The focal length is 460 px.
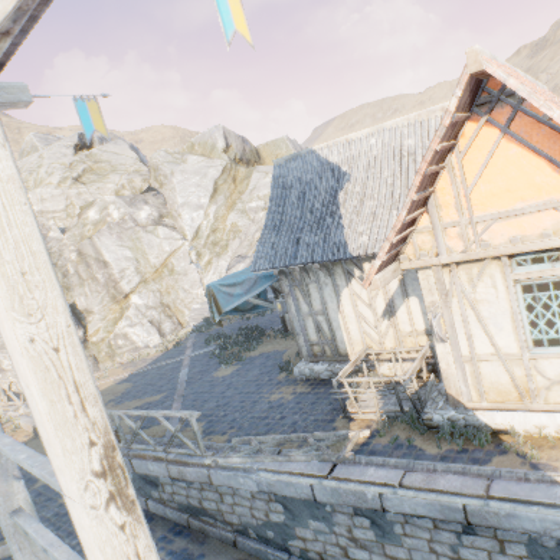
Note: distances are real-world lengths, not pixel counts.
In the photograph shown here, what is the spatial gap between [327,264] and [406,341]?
2917 mm

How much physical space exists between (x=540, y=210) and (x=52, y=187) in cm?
3795

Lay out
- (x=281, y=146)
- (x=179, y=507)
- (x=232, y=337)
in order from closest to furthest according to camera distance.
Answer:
1. (x=179, y=507)
2. (x=232, y=337)
3. (x=281, y=146)

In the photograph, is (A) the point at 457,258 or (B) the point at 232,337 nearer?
(A) the point at 457,258

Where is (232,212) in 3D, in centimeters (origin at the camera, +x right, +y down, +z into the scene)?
(-329, -521, 3524)

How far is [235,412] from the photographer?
42.3 ft

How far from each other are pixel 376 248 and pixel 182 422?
5.91 m

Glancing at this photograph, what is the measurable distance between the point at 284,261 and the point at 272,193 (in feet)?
9.00

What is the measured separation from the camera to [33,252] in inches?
96.0

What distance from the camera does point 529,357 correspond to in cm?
754

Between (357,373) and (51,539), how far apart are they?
30.4 ft

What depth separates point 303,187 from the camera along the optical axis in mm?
13458

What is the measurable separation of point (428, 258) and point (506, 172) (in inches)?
76.8

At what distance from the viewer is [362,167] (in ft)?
40.5

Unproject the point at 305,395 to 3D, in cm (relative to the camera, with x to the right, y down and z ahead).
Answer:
(79, 304, 1251)

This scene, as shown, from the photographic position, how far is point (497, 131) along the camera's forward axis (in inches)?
261

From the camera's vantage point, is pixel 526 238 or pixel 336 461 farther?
pixel 336 461

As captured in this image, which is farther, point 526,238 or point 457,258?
point 457,258

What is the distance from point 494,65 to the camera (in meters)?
5.62

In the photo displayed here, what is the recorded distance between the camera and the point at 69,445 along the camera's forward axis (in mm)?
2496

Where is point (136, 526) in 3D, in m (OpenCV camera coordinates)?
(-0.74, 1.31, 2.67)

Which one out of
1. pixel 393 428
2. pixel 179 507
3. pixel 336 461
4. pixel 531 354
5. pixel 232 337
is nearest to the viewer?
pixel 531 354

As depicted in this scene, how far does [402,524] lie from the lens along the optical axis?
7802mm
